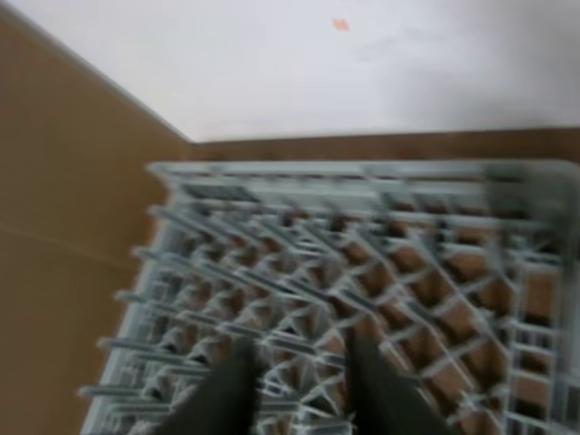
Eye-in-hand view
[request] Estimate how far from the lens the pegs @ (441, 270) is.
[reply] About 35.2 cm
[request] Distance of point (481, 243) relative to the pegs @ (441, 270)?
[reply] About 4.4 cm
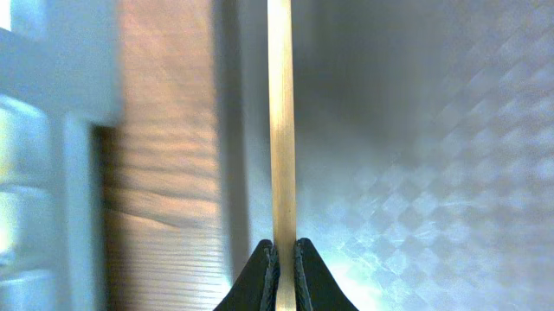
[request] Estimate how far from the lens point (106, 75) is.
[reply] About 19.0 cm
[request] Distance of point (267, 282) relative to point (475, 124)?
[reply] About 16.5 cm
